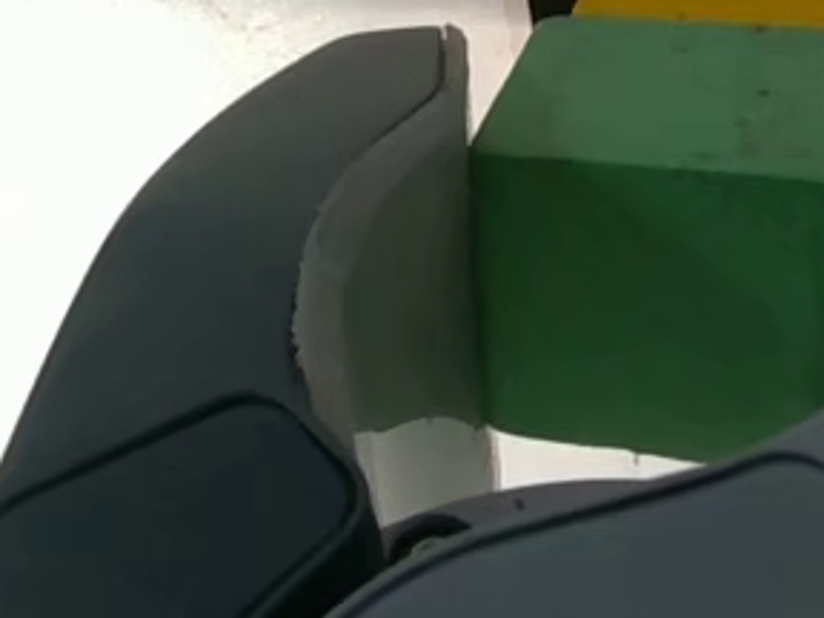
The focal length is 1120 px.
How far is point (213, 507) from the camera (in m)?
0.068
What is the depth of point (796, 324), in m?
0.107
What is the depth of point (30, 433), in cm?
7.4
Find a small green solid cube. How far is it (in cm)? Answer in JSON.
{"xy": [656, 158], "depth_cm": 10.7}
